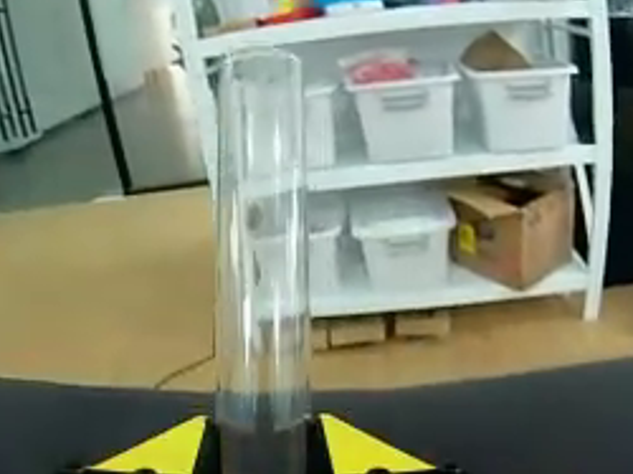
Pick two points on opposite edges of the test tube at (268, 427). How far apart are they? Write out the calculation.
True size ≈ 1.6 cm
Edges: (219, 428), (305, 427)
Apparent size = √((305 − 219)² + (428 − 427)²) = 86 px
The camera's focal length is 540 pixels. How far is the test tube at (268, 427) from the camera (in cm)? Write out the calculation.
Distance = focal length × true size / apparent size = 540 × 1.6 / 86 = 10.0 cm
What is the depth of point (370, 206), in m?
1.676
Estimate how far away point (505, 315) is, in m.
1.659
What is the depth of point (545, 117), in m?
1.305
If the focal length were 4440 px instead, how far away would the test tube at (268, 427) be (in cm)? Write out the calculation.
Distance = focal length × true size / apparent size = 4440 × 1.6 / 86 = 82.6 cm
